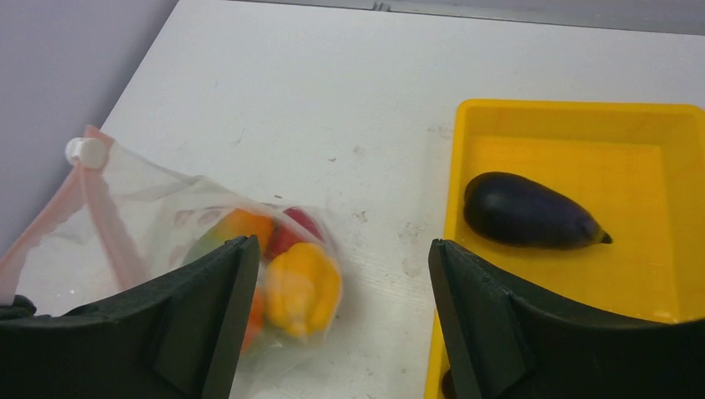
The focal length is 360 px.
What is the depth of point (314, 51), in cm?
59.9
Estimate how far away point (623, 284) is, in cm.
37.2
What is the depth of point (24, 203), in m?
0.583
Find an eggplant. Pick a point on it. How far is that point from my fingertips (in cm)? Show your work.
Where the fingertips would meet: at (342, 243), depth: about 14.9 cm
Eggplant: at (529, 213), depth: about 36.0 cm
Forward = object depth - fingertip depth = 36.0 - 14.9 = 21.1 cm
Right of the fingertips: about 18.3 cm
Down from the fingertips: about -0.4 cm
Total distance = sqrt(forward^2 + right^2 + down^2) = sqrt(21.1^2 + 18.3^2 + (-0.4)^2) = 27.9 cm
